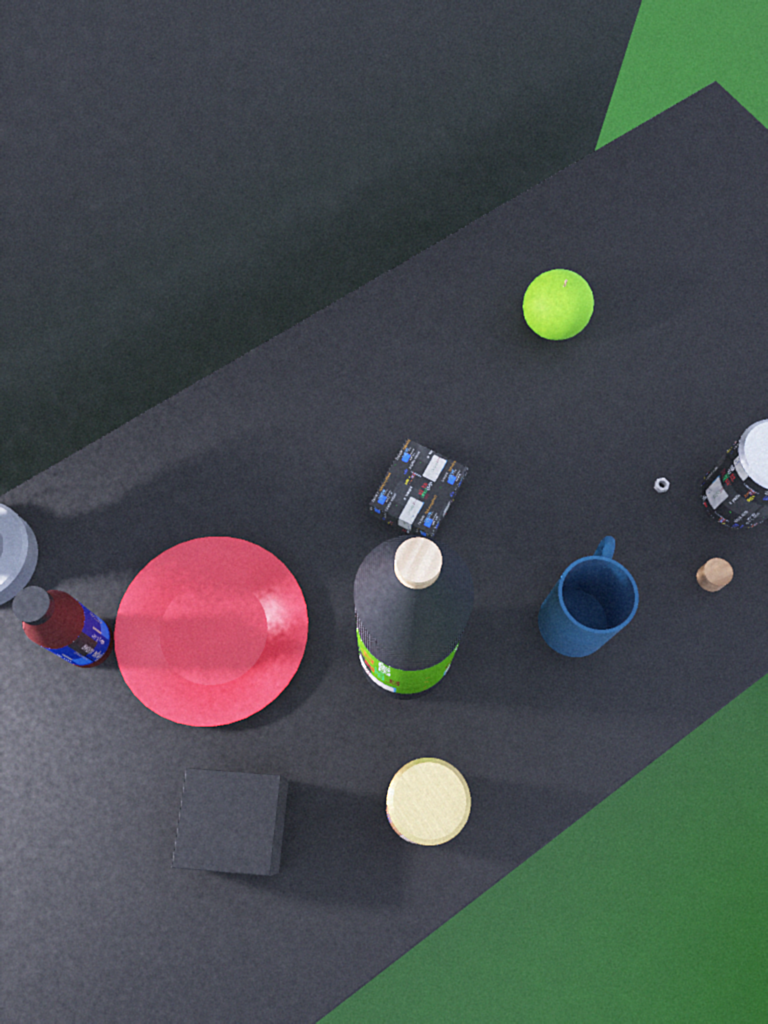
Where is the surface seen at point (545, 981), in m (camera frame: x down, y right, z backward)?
(0.716, 0.246, -1.343)

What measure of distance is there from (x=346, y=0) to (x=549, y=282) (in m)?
0.34

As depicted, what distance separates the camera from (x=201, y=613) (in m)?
0.87

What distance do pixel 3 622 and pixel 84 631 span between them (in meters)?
0.14

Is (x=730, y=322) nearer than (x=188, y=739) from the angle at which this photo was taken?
No

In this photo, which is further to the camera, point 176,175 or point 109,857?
point 176,175

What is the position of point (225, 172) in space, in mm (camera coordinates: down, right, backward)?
(-370, -173, -961)

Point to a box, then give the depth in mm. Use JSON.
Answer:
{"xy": [417, 490], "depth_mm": 888}

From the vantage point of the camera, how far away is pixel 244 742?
0.83 metres

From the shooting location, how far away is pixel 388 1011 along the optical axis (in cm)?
132.8

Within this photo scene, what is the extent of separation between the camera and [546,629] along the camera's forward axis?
84.3cm

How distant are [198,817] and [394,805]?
0.567 feet

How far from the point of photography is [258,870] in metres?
0.73

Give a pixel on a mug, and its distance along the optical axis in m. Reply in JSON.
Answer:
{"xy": [589, 602], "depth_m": 0.875}

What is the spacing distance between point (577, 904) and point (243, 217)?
1.12m

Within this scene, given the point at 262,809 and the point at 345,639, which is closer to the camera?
the point at 262,809

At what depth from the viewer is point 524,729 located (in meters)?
0.84

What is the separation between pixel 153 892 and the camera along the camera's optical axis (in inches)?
30.88

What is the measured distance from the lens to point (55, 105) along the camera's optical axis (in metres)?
0.77
